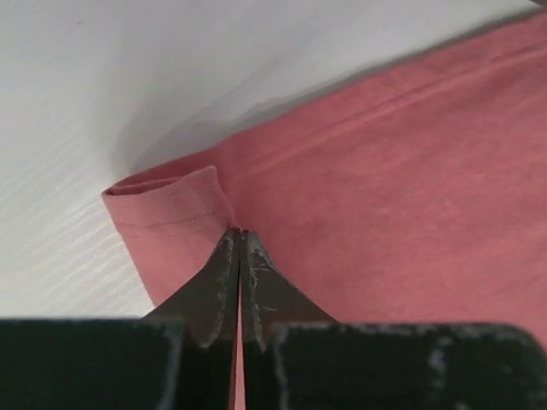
Compute the depth of the large salmon-red cotton t-shirt @ [427, 200] in camera coordinates. No need to be exact. Tell me briefly. Don't guess: give "absent" if it isn't shown. Around 23 cm.
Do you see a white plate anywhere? no
